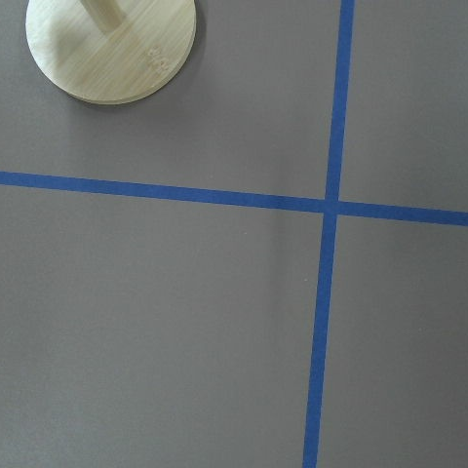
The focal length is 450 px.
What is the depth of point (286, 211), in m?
0.335
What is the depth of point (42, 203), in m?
0.347
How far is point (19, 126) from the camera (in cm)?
35.2
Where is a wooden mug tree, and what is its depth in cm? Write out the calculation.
Position in the image: (107, 51)
Edges: (31, 52), (188, 52)
Size in pixels = 188 - 31 = 157 px
True size ≈ 12.1 cm
Depth = focal length * true size / size in pixels = 450 * 12.1 / 157 = 34.7 cm
